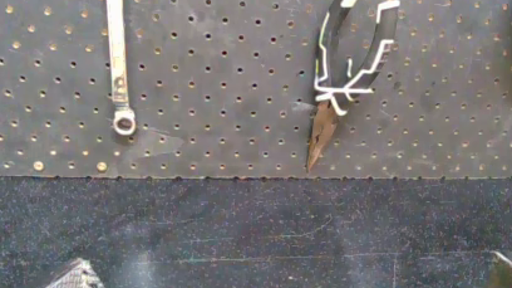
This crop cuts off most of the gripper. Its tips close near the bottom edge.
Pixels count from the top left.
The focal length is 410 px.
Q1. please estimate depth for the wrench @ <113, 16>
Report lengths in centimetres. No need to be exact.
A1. Approx. 30 centimeters.

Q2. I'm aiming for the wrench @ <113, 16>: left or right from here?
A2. Left.

